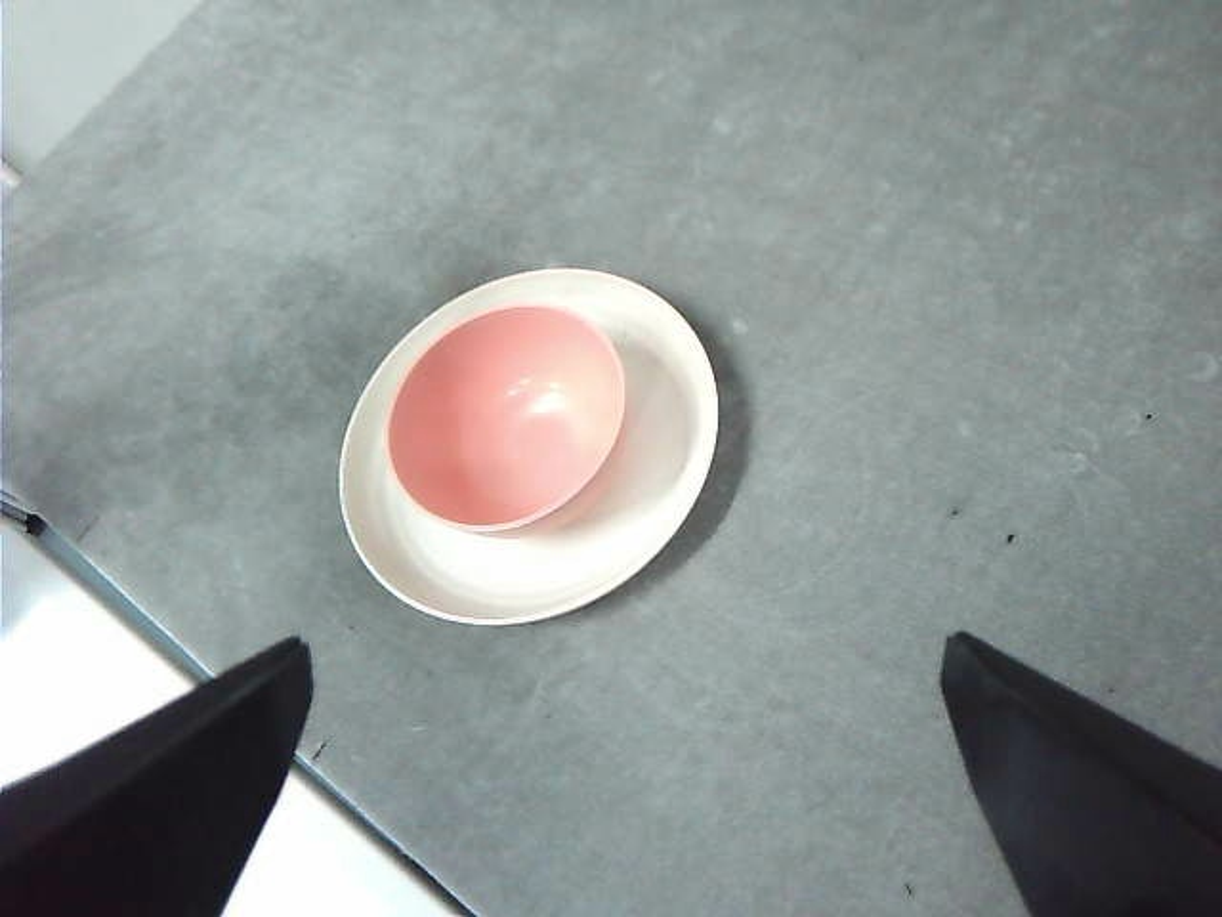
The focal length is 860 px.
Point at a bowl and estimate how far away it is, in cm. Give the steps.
Position in the image: (506, 415)
Edge pixels: (419, 503), (595, 327)
Apparent size = √((595 - 419)² + (503 - 327)²) = 249 px
Physical size ≈ 12.1 cm
Depth = focal length · physical size / apparent size = 860 · 12.1 / 249 = 41.8 cm
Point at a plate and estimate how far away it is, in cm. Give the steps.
Position in the image: (548, 568)
Edge pixels: (388, 588), (670, 306)
Apparent size = √((670 - 388)² + (588 - 306)²) = 399 px
Physical size ≈ 20.3 cm
Depth = focal length · physical size / apparent size = 860 · 20.3 / 399 = 43.8 cm
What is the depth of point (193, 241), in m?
0.609
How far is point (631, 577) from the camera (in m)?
0.410
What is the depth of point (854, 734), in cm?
35.3
